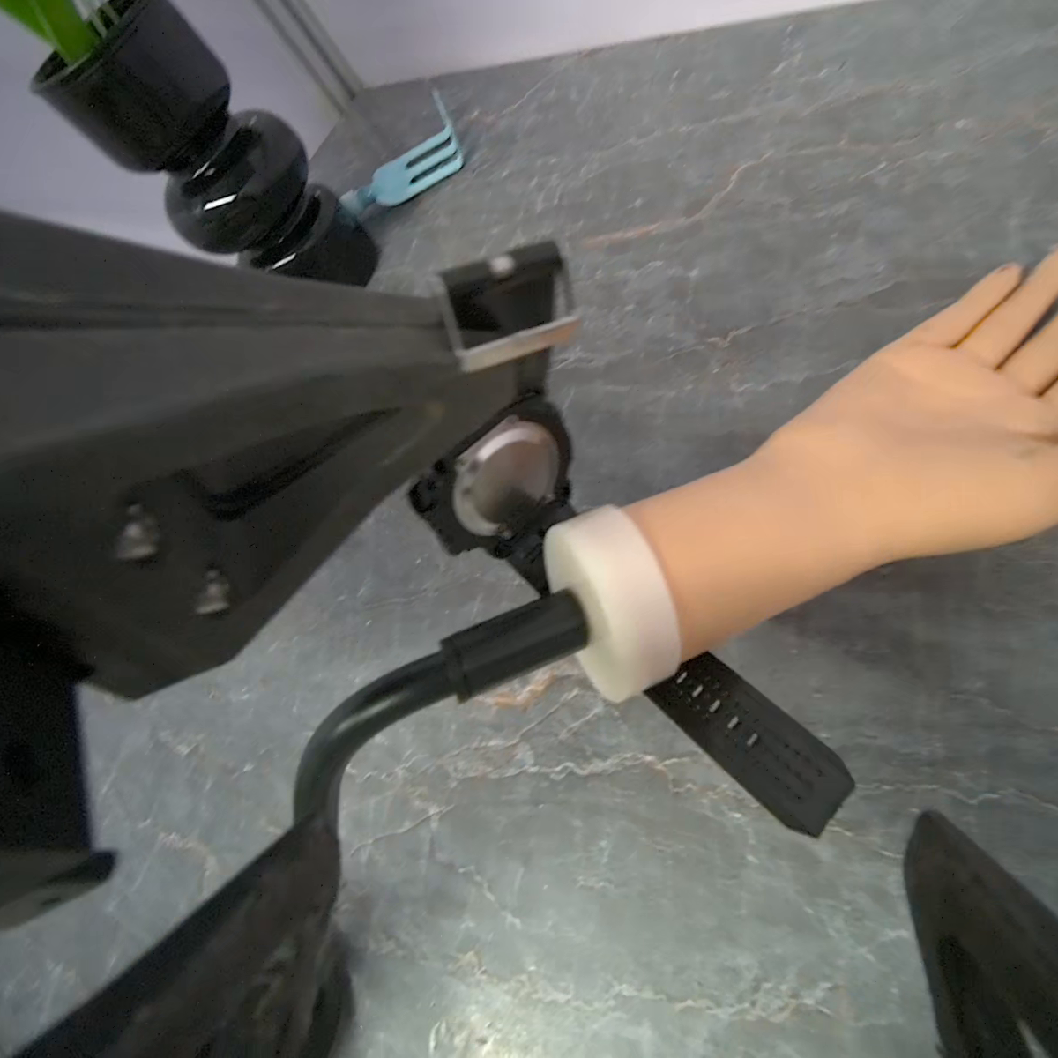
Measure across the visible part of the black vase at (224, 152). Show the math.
Real size ≈ 9.1 cm
Endpoints: (166, 212), (264, 112)
Size in the image = √((264 − 166)² + (212 − 112)²) = 140 px
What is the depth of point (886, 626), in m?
0.218
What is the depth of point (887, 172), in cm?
30.7
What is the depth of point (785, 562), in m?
0.157
